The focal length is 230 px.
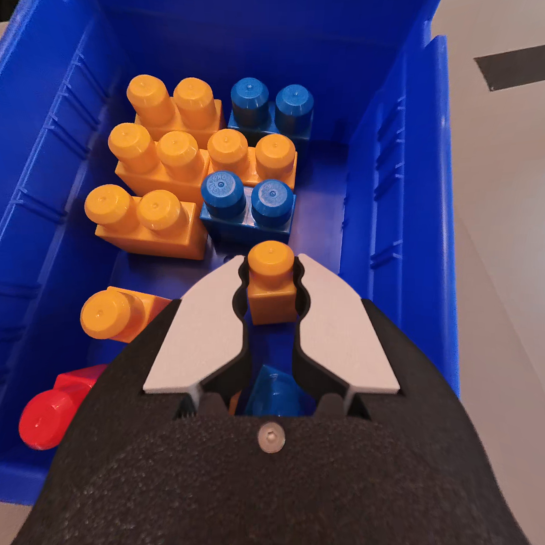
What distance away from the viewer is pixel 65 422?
0.114 metres

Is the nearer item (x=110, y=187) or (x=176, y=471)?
(x=176, y=471)

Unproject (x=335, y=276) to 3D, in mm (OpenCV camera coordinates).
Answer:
(29, 2, 108)

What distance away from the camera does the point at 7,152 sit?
11.4cm

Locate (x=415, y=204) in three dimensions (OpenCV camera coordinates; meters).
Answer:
(0.070, -0.033, 0.114)

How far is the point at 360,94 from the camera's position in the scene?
0.180 m

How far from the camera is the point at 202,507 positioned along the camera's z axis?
0.040m

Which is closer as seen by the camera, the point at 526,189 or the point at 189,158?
the point at 189,158

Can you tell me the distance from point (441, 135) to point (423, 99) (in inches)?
1.29

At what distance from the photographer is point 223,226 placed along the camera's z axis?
0.163 meters

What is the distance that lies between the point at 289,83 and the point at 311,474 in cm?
22.7

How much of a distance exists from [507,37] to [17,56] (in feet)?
1.532

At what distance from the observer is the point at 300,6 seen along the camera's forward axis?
13.9 cm

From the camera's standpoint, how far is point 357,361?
70 millimetres

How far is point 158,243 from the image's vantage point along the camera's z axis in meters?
0.158

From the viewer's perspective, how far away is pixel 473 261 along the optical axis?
0.205 metres

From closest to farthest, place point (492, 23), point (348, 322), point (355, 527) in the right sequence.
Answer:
point (355, 527), point (348, 322), point (492, 23)

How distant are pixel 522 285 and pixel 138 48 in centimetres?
36.0

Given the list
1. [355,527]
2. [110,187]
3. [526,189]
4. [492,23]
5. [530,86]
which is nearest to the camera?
[355,527]

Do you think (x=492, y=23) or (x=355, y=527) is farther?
(x=492, y=23)

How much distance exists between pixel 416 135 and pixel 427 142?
13 mm

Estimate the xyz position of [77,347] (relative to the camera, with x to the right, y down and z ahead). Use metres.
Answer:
(-0.137, 0.053, 0.162)

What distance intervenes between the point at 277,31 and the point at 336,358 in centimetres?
20.0
